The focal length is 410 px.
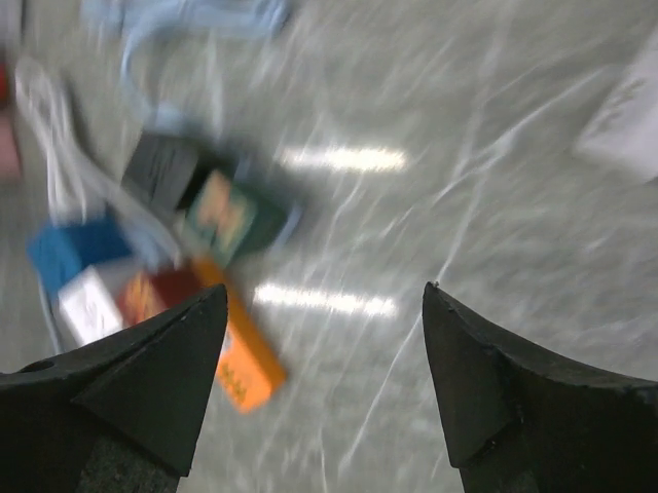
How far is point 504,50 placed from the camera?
305mm

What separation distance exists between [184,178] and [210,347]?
217mm

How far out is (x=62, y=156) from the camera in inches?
17.16

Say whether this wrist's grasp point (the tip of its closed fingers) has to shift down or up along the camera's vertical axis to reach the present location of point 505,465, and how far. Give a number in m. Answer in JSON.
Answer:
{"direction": "down", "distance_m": 0.023}

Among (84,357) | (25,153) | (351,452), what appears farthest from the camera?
(25,153)

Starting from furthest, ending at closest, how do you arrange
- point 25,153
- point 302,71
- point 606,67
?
point 25,153
point 302,71
point 606,67

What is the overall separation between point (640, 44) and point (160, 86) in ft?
1.362

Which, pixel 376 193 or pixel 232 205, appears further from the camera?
pixel 376 193

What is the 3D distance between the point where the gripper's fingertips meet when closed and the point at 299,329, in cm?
26.3

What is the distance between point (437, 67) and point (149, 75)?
0.292 m

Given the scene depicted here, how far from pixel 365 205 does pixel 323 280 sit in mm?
83

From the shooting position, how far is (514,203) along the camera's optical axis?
1.049ft

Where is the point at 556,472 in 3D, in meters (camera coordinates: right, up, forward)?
(0.034, -0.035, 0.061)

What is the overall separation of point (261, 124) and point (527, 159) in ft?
0.772

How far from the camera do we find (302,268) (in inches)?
15.36

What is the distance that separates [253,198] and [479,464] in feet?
0.841

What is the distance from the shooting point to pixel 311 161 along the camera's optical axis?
37.1 cm

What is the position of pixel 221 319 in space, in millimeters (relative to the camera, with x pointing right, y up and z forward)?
(-41, -27, 144)

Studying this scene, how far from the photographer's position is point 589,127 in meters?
0.294

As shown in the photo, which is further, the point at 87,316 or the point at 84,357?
the point at 87,316

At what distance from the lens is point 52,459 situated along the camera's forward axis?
2.50 inches

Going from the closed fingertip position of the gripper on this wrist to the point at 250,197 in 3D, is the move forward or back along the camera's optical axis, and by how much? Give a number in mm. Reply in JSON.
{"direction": "forward", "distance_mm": 159}

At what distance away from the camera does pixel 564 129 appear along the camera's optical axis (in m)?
0.300

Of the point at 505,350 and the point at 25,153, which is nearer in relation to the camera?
the point at 505,350

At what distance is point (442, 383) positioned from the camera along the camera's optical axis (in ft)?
0.397

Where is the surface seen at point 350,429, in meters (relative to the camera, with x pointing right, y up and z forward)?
(0.013, -0.185, 0.401)

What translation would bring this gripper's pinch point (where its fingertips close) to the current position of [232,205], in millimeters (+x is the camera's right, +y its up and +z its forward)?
(-73, 48, 156)
